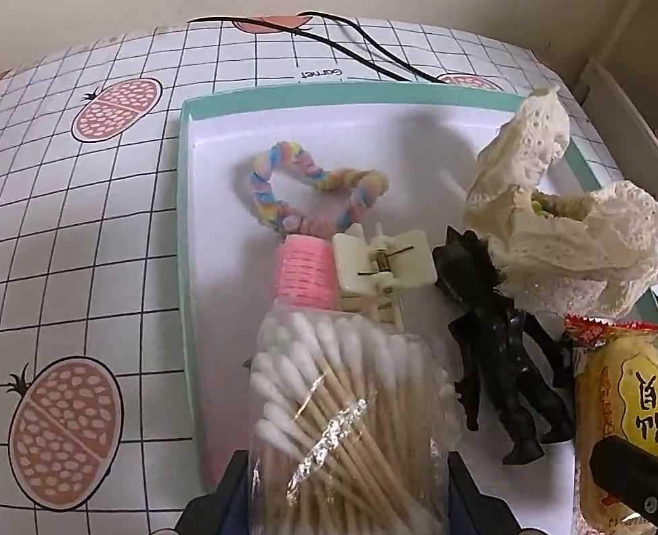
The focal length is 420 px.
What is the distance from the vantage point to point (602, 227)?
0.467ft

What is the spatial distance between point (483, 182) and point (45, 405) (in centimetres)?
22.3

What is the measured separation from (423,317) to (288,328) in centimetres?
8.7

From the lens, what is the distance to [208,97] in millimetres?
209

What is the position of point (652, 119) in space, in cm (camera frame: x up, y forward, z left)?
(23.4, 42.1, -43.3)

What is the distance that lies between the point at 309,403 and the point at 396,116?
0.651ft

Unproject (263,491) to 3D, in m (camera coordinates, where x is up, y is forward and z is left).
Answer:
(-0.056, 0.093, 0.017)

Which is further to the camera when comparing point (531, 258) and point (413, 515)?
point (531, 258)

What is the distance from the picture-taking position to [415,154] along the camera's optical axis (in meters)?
0.24

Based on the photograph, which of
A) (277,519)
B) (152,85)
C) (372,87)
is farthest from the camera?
(152,85)

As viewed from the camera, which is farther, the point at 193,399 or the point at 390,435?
the point at 193,399

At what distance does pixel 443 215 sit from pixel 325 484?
16.0 cm

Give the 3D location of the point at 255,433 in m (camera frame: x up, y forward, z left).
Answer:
(-0.042, 0.101, 0.020)

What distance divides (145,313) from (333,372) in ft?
0.36

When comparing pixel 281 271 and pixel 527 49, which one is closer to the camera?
pixel 281 271

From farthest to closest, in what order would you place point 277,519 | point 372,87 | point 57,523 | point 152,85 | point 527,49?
1. point 527,49
2. point 152,85
3. point 372,87
4. point 57,523
5. point 277,519

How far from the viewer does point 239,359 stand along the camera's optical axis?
16.8 cm

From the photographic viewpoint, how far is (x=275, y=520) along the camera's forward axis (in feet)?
0.29

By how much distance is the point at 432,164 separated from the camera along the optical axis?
23.5 centimetres

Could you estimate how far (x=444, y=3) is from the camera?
0.36m

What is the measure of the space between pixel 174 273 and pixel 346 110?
0.14m

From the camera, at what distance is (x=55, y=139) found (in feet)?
0.77

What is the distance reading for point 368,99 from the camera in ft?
0.77
